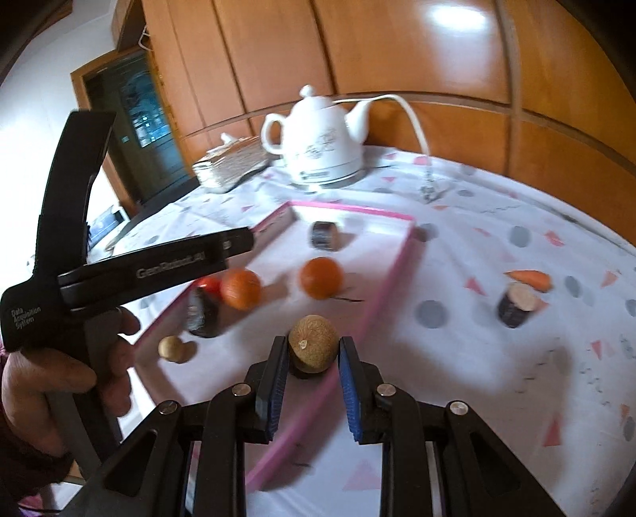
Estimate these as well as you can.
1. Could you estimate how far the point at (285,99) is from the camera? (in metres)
Around 0.540 metres.
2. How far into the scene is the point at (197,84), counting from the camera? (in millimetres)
Around 708 millimetres.
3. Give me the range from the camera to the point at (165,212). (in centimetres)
Around 59.3 centimetres.
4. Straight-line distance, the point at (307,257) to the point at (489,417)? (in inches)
Around 9.8 inches.
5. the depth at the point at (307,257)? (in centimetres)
Around 28.6 centimetres.
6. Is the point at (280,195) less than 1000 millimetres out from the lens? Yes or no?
Yes.
